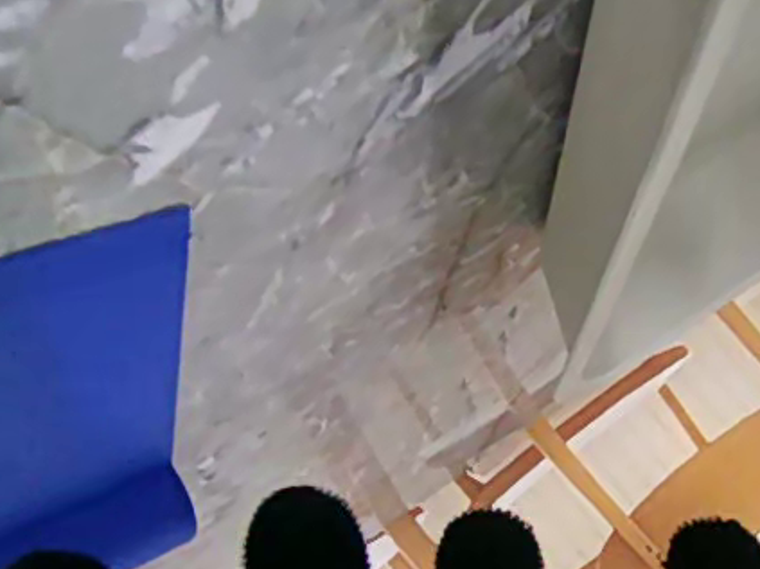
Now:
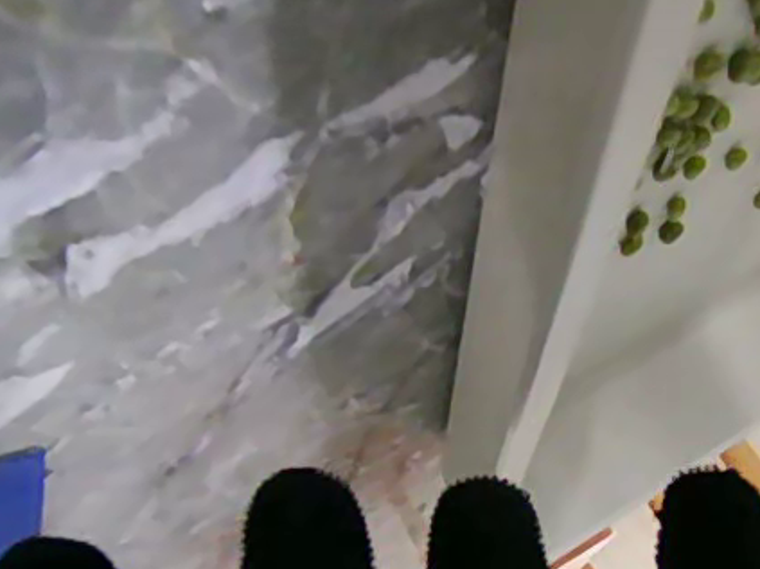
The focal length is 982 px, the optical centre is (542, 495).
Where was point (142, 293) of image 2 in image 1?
[285, 24]
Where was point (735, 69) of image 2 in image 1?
out of view
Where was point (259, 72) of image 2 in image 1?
out of view
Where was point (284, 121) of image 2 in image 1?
out of view
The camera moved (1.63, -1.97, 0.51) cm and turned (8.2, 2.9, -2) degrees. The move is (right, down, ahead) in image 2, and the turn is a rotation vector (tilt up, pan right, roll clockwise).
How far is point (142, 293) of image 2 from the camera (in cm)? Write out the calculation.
In image 1: (285, 24)
Lens distortion: small
With the camera's turn undone = (285, 24) rotated by (-8.2, -2.9, 2) degrees = (261, 173)
Parallax in y = 173 - 293 = -120 px
Pixels from centre = 173 - 495 = -322 px
Depth = (focal length * move down - pixels from centre * move ahead) / parallax = (982 * (-1.97) - (-322) * 0.51) / (-120) = (-1934.54 - (-164.22)) / (-120) = -1770.32 / (-120) = 14.8 cm
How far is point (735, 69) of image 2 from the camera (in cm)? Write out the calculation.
In image 1: out of view, so can't triangulate
Estimated depth ~ 18.8 cm
